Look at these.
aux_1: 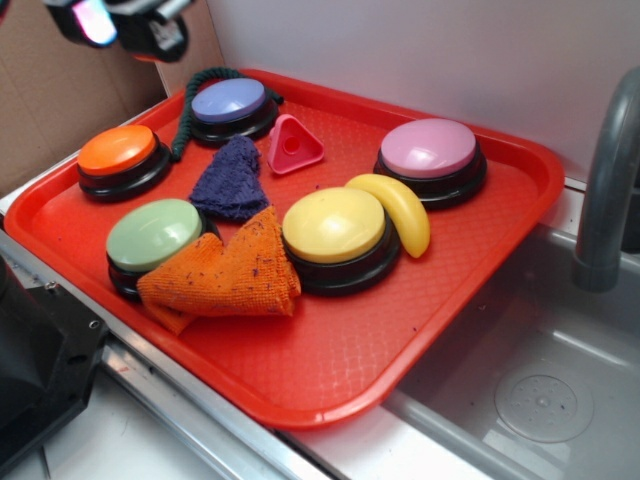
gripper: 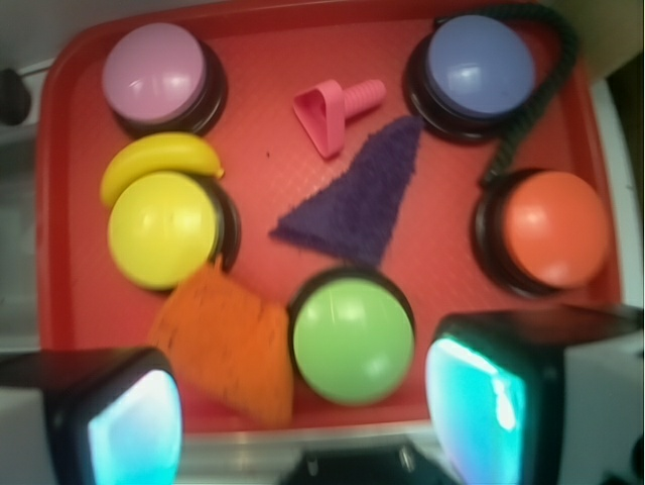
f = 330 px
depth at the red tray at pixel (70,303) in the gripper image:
9.1 inches
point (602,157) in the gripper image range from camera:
8.7 inches
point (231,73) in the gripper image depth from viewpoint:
9.6 inches
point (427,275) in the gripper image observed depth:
8.9 inches
